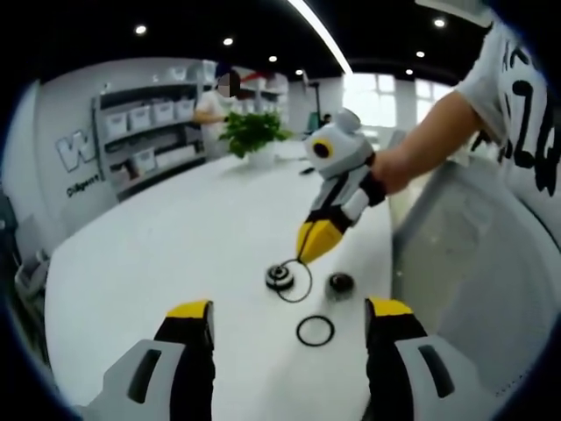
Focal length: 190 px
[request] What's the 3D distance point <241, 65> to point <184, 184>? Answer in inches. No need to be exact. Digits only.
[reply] 146
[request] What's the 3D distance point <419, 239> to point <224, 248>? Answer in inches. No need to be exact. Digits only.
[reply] 15
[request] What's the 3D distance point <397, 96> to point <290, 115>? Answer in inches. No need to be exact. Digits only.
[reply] 115
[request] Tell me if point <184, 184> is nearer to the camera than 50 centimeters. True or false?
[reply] false
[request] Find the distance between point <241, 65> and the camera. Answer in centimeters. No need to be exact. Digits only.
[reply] 292
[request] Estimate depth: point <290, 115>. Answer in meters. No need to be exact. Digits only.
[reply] 4.58
